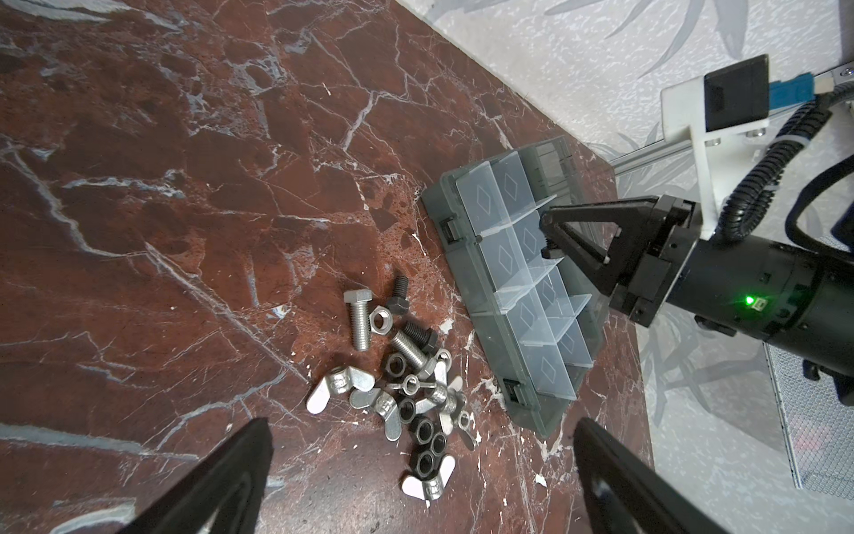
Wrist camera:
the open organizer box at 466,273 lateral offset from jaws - 4.9 centimeters right
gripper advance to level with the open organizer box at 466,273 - 23.0 centimeters
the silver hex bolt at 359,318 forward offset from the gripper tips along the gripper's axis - 15.3 centimeters
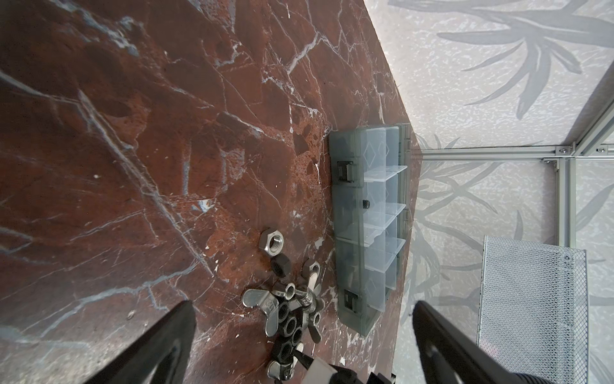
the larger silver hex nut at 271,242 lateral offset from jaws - 3.5 centimeters left
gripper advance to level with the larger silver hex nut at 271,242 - 12.1 centimeters
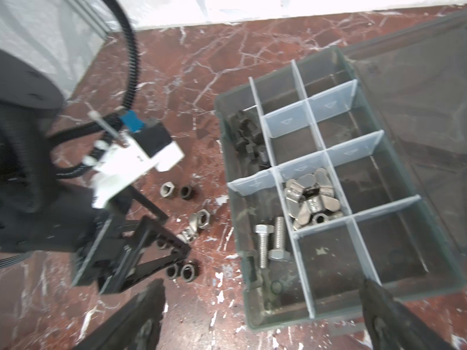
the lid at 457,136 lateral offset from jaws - 24.9 centimeters right
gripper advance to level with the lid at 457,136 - 17.6 centimeters
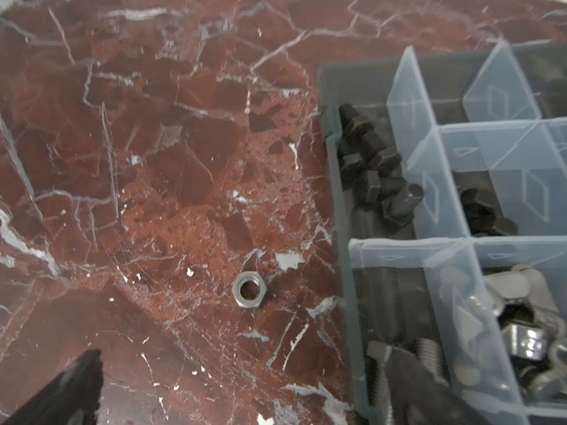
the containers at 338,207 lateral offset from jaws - 6.5 centimeters right
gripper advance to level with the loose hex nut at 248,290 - 10.3 centimeters
